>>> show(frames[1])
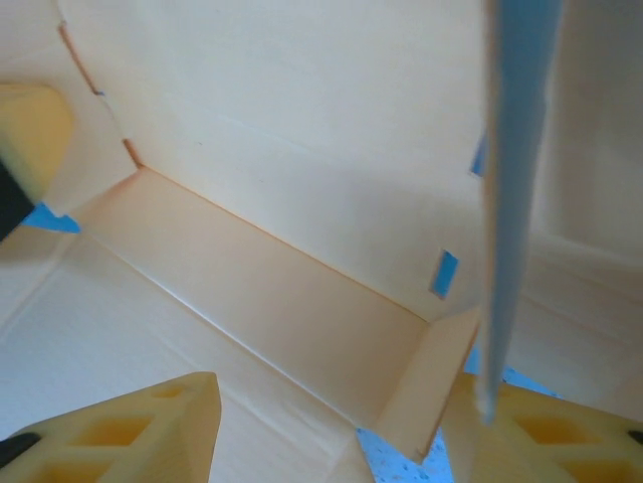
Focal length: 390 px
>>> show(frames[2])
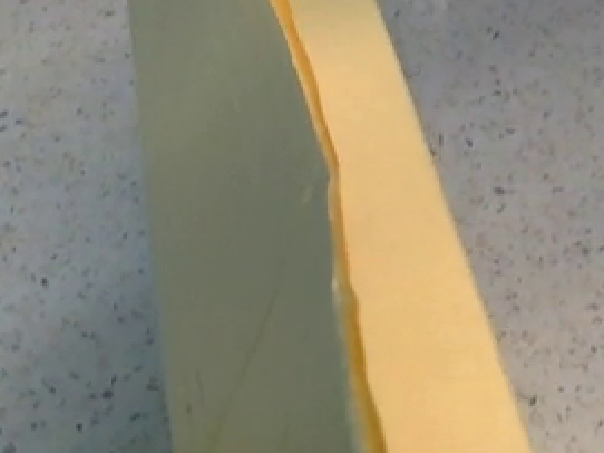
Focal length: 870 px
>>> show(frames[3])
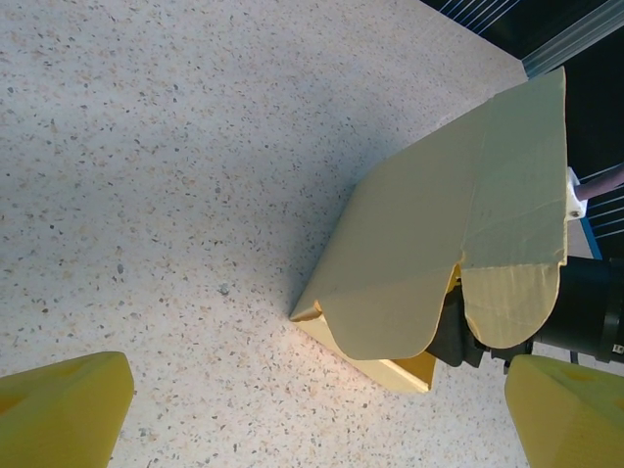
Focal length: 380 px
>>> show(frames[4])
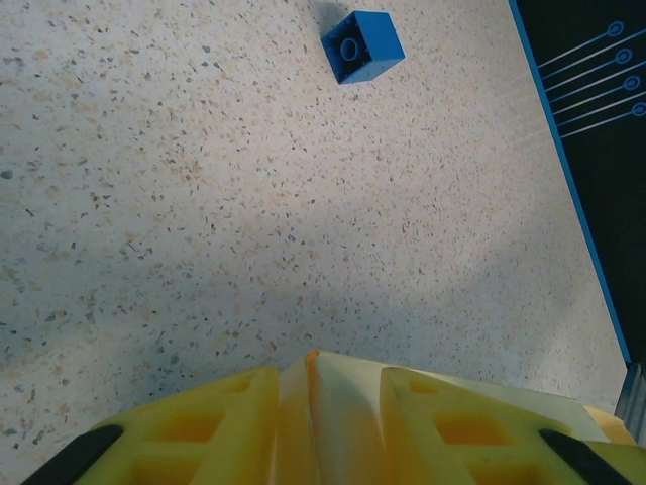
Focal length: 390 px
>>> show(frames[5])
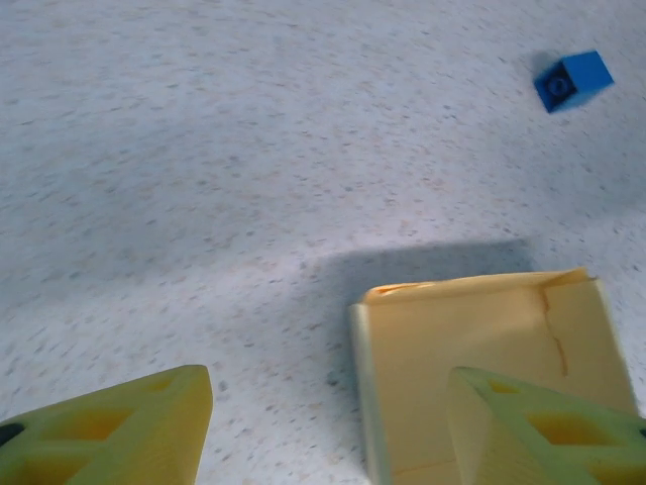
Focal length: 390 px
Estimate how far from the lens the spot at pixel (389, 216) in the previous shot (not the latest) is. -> 269 mm
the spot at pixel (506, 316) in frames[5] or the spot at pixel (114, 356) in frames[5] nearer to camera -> the spot at pixel (114, 356) in frames[5]
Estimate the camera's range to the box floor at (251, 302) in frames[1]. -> 141 mm
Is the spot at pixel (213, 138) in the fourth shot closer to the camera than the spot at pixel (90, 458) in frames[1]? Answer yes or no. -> no
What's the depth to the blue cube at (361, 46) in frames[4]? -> 244 mm
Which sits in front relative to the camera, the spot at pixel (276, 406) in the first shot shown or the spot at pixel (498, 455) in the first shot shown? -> the spot at pixel (498, 455) in the first shot shown
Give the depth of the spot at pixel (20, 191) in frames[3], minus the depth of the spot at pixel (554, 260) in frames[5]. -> -86 mm
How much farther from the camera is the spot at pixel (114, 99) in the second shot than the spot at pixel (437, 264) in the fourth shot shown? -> 53 mm
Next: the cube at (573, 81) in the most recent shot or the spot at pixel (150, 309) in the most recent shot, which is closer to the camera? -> the spot at pixel (150, 309) in the most recent shot
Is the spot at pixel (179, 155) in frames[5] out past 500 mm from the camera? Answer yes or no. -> no
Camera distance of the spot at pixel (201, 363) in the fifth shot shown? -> 225 mm
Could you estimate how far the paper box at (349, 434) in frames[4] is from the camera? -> 90 mm
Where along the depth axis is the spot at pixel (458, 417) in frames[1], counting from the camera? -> 82 mm
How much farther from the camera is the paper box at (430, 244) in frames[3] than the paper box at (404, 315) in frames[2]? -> 94 mm
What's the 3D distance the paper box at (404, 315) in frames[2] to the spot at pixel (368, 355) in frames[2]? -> 8 mm
